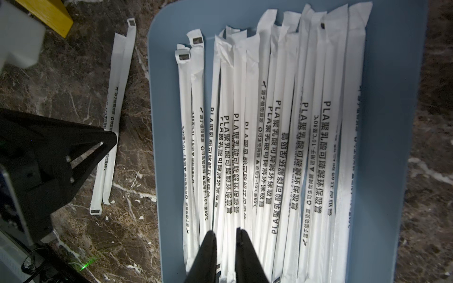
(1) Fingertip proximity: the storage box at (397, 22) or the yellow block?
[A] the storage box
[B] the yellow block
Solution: [A] the storage box
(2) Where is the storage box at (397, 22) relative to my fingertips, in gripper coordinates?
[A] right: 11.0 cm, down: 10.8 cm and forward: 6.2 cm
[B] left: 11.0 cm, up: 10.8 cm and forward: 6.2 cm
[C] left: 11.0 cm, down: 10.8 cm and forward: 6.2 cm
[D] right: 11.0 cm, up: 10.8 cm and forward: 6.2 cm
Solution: [D] right: 11.0 cm, up: 10.8 cm and forward: 6.2 cm
